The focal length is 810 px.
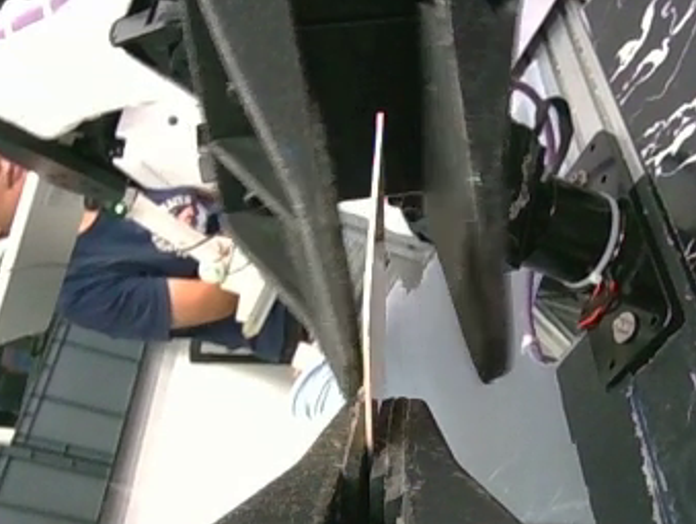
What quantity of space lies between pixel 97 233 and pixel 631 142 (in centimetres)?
146.5

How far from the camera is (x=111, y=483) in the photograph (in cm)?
239.5

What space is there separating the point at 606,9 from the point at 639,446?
1.250 ft

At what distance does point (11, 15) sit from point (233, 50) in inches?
13.90

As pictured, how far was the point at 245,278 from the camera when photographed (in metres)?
1.53

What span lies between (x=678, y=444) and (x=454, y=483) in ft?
1.15

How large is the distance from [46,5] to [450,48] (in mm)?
318

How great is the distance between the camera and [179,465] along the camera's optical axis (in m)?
2.49

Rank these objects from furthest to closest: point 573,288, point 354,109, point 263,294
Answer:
1. point 263,294
2. point 573,288
3. point 354,109

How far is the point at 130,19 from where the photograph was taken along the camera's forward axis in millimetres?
350

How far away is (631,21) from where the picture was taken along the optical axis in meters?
0.60

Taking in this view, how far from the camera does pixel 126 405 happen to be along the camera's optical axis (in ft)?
8.50

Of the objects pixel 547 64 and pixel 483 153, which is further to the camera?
pixel 547 64

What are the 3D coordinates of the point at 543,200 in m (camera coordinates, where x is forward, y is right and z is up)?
(0.479, 0.117, 0.037)

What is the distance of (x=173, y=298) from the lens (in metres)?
1.67

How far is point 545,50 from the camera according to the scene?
0.75m

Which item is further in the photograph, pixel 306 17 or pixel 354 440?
pixel 306 17

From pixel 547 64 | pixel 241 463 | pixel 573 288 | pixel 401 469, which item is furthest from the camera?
pixel 241 463

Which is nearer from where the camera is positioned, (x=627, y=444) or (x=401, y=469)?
(x=401, y=469)

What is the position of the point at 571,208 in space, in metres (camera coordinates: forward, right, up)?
(0.487, 0.137, 0.033)

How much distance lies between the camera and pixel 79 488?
7.680 ft

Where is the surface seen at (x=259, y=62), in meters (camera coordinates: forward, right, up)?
(0.163, -0.017, 0.039)
